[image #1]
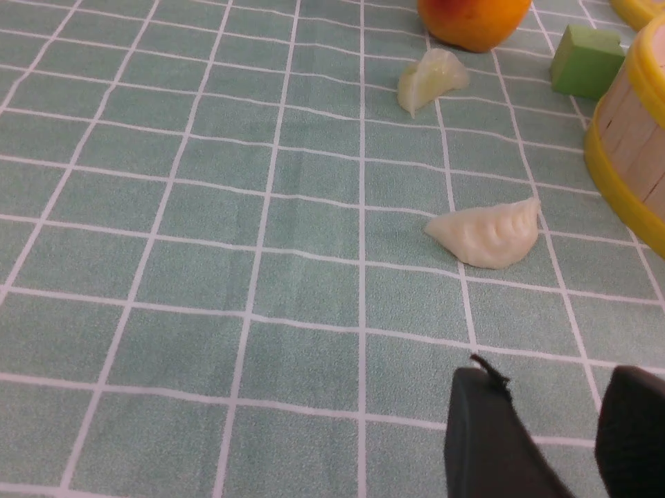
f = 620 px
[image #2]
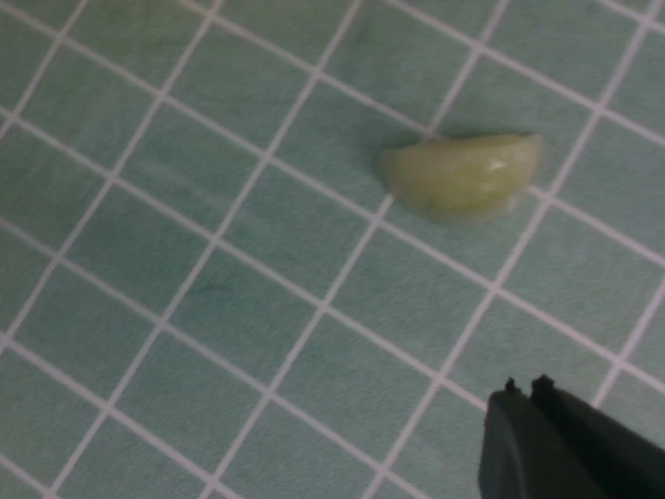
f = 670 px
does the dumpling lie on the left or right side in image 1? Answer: Right
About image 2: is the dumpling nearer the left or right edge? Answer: Right
